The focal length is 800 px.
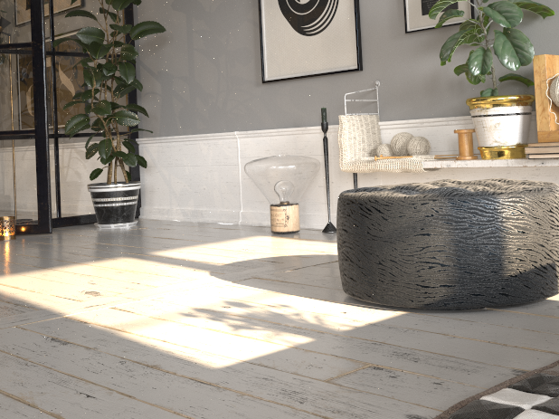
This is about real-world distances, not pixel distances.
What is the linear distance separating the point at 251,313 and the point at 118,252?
182cm

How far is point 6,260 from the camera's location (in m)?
4.04

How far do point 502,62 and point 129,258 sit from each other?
193 cm

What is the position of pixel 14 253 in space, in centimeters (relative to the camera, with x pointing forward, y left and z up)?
(427, 138, -23)

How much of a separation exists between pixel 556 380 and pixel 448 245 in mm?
717

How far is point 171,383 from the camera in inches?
71.0

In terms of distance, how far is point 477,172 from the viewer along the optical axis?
3894 millimetres

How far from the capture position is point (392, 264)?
2.35 m

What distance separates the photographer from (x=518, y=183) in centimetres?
253

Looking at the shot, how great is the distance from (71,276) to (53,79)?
2583 millimetres

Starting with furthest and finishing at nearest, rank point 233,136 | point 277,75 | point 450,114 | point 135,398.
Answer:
point 233,136 → point 277,75 → point 450,114 → point 135,398

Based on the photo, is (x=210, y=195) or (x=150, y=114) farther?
(x=150, y=114)

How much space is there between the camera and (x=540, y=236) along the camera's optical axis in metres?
2.32

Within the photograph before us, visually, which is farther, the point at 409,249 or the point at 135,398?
the point at 409,249

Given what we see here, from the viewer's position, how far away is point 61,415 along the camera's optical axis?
64.1 inches

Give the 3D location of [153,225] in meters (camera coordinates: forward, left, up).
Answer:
(5.43, 0.84, -0.10)

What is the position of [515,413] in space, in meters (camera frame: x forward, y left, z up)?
(1.42, -0.40, -0.35)

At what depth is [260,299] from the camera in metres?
2.69

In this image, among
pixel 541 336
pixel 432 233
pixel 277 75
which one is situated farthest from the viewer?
pixel 277 75

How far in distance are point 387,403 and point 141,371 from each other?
24.3 inches

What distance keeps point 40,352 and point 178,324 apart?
41 centimetres

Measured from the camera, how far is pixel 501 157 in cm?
347

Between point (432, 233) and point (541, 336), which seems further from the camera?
point (432, 233)
